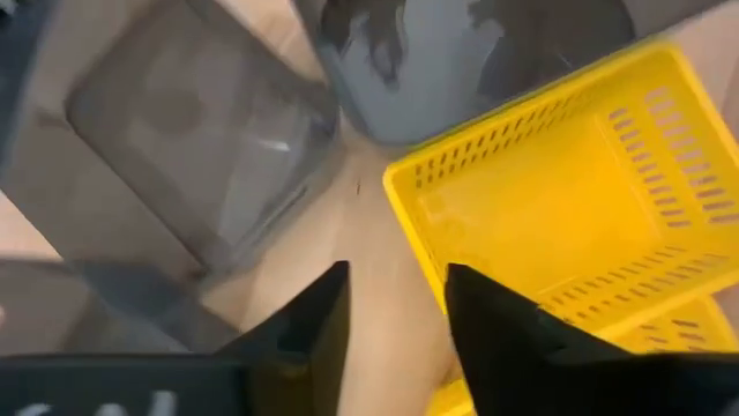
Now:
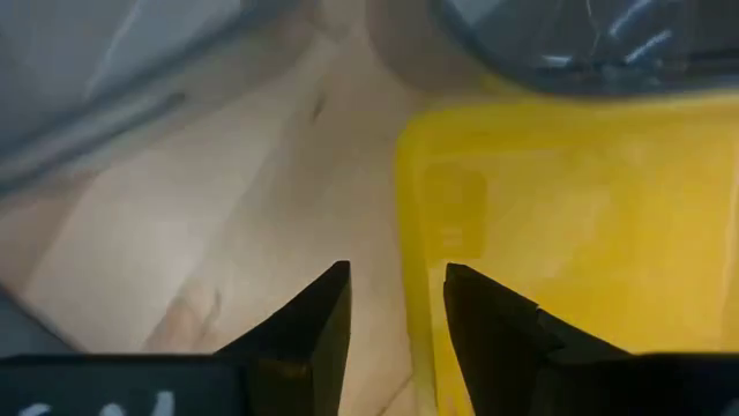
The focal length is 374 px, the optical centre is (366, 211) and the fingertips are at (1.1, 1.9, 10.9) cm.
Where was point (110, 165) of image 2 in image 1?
[271, 246]
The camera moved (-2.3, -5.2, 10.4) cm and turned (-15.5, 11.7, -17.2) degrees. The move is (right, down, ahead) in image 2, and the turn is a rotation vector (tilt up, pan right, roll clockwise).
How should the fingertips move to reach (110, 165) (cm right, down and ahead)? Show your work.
Match in image 1: (271, 246)
Lens distortion: small
Without the rotation = (271, 246) rotated by (15.5, -11.7, 17.2) degrees = (191, 98)
Disparity in x = 191 − 110 = 81 px
Pixels from centre = 191 − 366 = -175 px
Depth = (focal length × move right − pixels from centre × move ahead) / disparity = (374 × (-2.3) − (-175) × 10.4) / 81 = (-860.2 − (-1820)) / 81 = 959.8 / 81 = 11.8 cm
Right of the camera = (x − centre x) × depth / focal length = (110 − 366) × 11.8 / 374 = -8.1 cm
Down from the camera = (y − centre y) × depth / focal length = (165 − 211) × 11.8 / 374 = -1.5 cm
Offset = (right, down, depth) − fingertips = (-8.1, -1.5, 11.8) − (1.1, 1.9, 10.9) = (-9.2, -3.4, 0.9) cm
Is that point where the fingertips would close? no
